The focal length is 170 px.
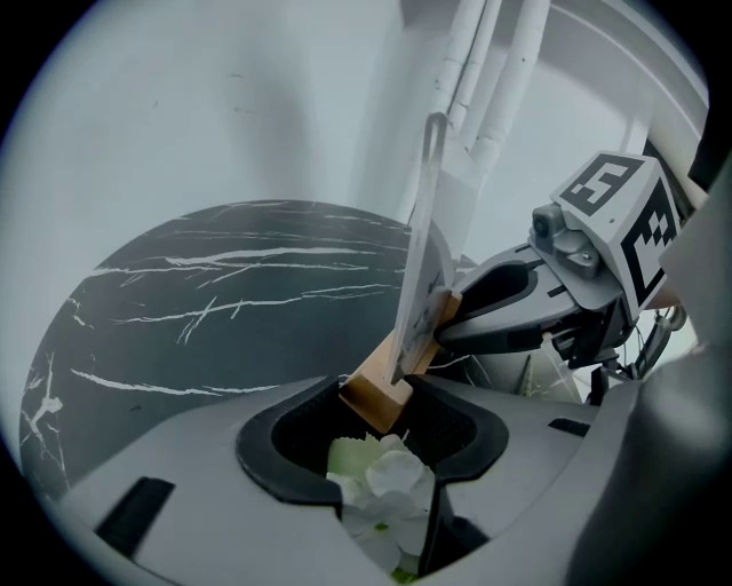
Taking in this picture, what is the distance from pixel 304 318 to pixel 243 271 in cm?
10.0

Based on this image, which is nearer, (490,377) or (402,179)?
(490,377)

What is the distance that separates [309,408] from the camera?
77mm

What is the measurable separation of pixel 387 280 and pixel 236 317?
0.172 metres

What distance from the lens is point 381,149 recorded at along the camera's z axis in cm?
56.7

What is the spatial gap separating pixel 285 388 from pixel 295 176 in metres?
0.552

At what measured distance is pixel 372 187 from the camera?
2.197 feet

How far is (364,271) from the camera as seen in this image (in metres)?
0.224

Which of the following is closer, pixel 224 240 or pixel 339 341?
pixel 339 341

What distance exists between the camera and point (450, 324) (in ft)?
0.420

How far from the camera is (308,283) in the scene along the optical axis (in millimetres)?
185

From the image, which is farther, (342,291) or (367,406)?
(342,291)

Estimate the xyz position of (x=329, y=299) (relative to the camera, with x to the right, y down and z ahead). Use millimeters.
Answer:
(-39, 6, 176)

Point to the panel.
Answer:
(420, 242)

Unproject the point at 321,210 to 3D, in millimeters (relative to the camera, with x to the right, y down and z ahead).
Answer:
(-103, -186, 358)

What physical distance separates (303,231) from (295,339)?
0.198m

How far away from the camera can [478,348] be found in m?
0.108

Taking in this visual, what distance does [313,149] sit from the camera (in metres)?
0.423
